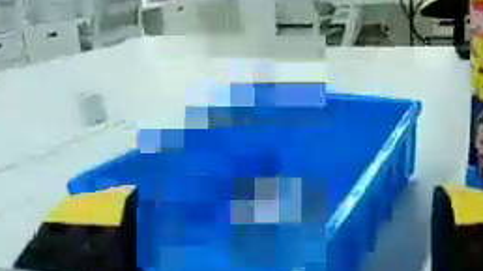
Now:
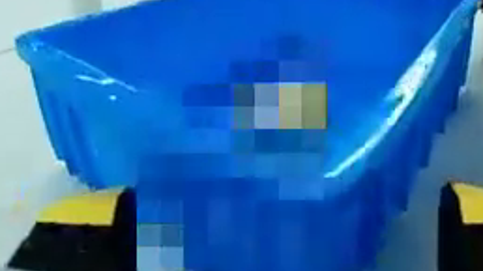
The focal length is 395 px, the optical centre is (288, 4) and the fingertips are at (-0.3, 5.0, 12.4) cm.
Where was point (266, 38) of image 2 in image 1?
[249, 157]
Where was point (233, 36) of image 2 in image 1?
[221, 159]
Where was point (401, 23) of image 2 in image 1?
[365, 129]
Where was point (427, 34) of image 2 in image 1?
[380, 140]
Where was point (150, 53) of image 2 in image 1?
[153, 177]
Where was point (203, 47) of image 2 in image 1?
[197, 170]
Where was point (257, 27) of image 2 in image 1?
[242, 150]
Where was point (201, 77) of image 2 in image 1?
[195, 195]
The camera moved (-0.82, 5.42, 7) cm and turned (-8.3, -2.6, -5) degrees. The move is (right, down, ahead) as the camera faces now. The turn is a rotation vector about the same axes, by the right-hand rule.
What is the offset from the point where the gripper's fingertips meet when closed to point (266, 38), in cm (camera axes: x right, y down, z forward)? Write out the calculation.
In image 1: (249, 157)
Lens distortion: too large to triangulate
Estimated depth ≈ 31.0 cm
Right of the camera = (x - centre x) × depth / focal length = (266 - 288) × 31.0 / 395 = -1.7 cm
Down from the camera = (y - centre y) × depth / focal length = (38 - 4) × 31.0 / 395 = 2.7 cm
Offset = (right, down, depth) - fingertips = (-1.7, 2.7, 31.0) - (-0.3, 5.0, 12.4) = (-1.4, -2.3, 18.6) cm
Would closing now pinch that exact spot? no
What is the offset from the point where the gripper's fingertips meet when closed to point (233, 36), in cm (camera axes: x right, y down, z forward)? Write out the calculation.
In image 1: (221, 159)
Lens distortion: too large to triangulate
Estimated depth ≈ 27.7 cm
Right of the camera = (x - centre x) × depth / focal length = (233 - 288) × 27.7 / 395 = -3.9 cm
Down from the camera = (y - centre y) × depth / focal length = (36 - 4) × 27.7 / 395 = 2.2 cm
Offset = (right, down, depth) - fingertips = (-3.9, 2.2, 27.7) - (-0.3, 5.0, 12.4) = (-3.6, -2.8, 15.3) cm
Would closing now pinch that exact spot? no
